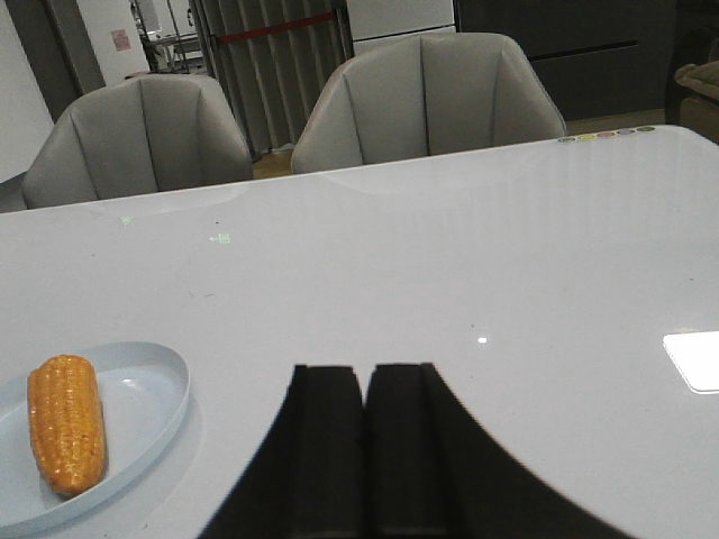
- which farther the plate at (152, 393) or pixel (379, 80): pixel (379, 80)
- farther object (pixel (338, 362) | pixel (403, 163)): pixel (403, 163)
- additional distance pixel (372, 246) beyond pixel (72, 421): 250 mm
- depth reading for pixel (240, 436): 378 mm
- pixel (36, 384) range from camera: 404 mm
- distance between the plate at (152, 393) and pixel (372, 246): 278 mm
